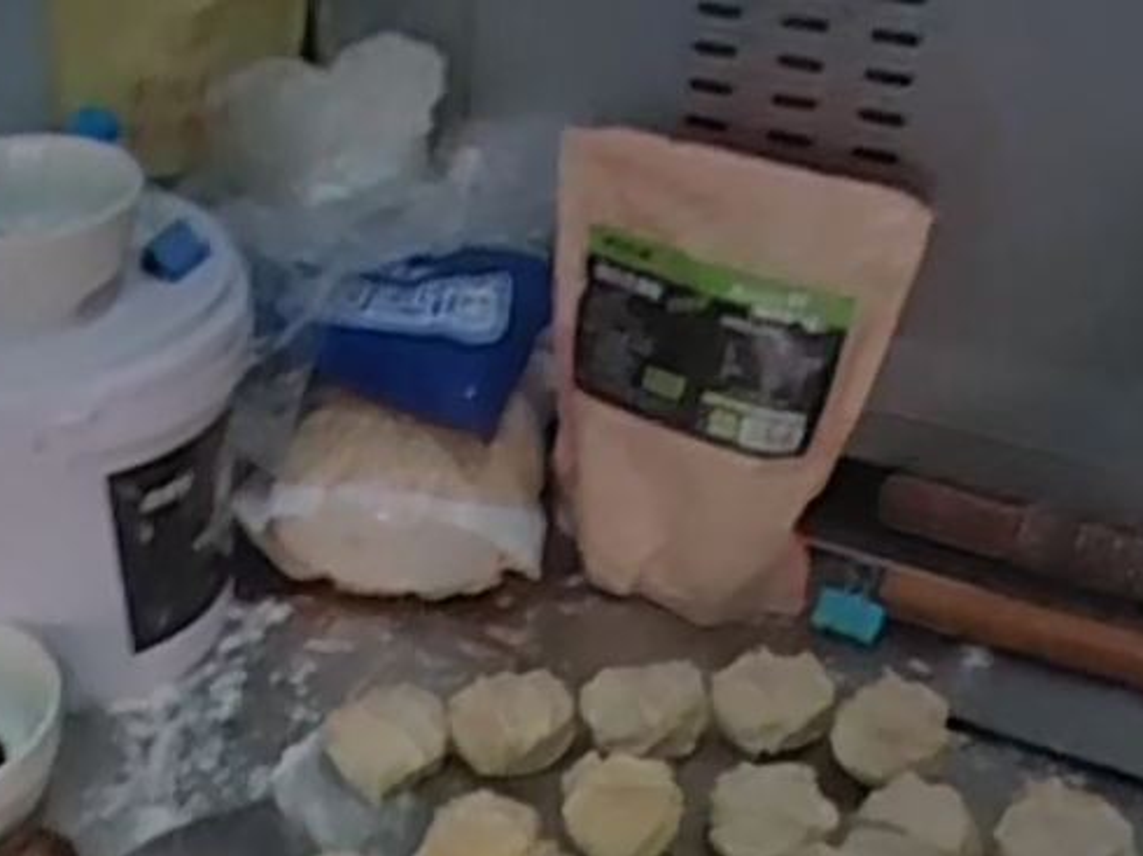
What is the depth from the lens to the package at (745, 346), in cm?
81.8
